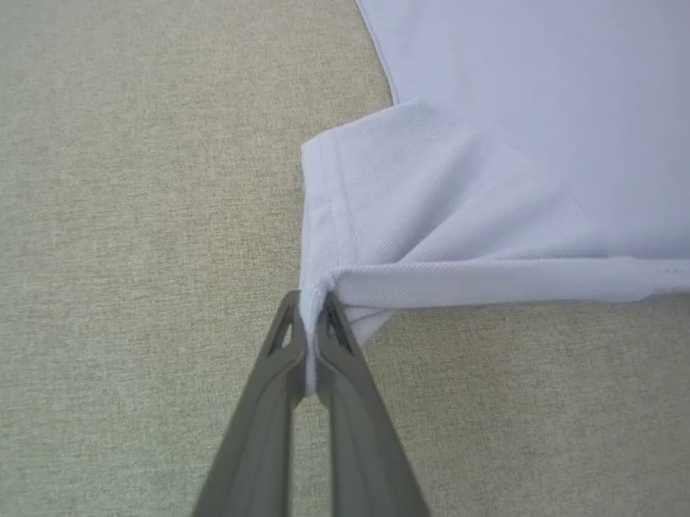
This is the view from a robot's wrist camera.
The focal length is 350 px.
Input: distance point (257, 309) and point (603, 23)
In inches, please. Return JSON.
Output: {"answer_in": 11}
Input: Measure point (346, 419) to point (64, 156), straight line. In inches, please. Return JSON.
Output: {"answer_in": 8}
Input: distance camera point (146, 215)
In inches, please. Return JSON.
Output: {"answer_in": 7}
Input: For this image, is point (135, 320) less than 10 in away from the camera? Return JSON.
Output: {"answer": true}
